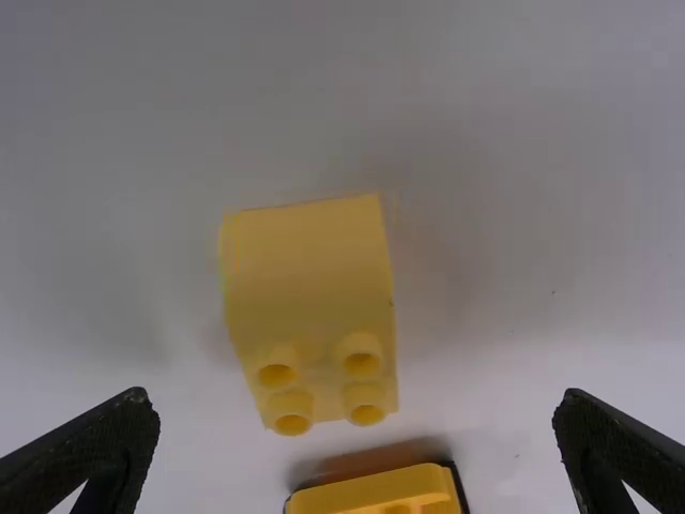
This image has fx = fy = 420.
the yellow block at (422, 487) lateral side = right
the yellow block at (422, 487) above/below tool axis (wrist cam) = 43 mm down
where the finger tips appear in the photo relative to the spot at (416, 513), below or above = above
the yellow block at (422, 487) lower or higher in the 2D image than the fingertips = lower
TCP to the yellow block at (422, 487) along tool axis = 12 mm
